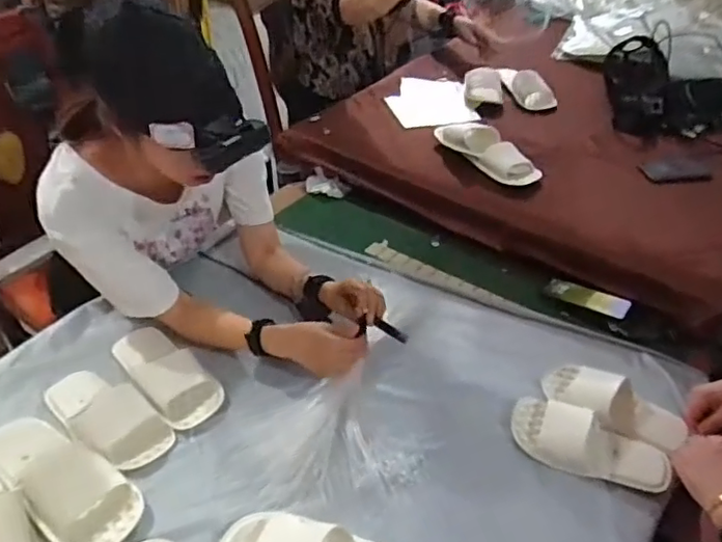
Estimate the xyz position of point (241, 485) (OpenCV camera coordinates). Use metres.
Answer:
(-0.158, 0.287, 0.851)

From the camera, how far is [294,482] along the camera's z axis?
0.844m

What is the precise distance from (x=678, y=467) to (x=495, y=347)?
0.337 meters

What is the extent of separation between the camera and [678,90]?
1.252 m

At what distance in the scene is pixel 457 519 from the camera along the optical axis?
32.22 inches

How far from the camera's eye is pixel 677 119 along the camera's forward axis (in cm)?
126.5

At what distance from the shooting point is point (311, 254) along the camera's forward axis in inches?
44.69

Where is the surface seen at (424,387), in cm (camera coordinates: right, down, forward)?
(9.9, 17.9, 95.1)

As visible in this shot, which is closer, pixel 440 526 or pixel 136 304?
pixel 440 526

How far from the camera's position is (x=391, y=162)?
4.130 ft

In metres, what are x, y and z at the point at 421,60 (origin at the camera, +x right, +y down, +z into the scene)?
(0.158, -0.539, 1.611)

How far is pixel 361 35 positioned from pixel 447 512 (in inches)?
45.18

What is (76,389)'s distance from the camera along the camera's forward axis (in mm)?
958

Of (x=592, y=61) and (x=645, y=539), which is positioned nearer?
(x=645, y=539)

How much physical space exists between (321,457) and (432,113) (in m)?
0.854

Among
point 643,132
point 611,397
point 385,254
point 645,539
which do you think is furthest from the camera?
point 643,132

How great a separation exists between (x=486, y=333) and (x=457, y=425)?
18.9cm

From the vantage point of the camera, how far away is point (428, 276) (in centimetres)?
113.0

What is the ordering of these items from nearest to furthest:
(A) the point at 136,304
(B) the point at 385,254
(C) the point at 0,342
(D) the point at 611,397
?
(D) the point at 611,397 < (A) the point at 136,304 < (B) the point at 385,254 < (C) the point at 0,342

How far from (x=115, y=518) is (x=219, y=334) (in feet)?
0.926

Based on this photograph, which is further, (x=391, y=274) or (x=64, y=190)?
(x=391, y=274)

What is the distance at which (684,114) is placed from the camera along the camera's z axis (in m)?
1.260

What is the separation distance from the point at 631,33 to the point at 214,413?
4.183 ft
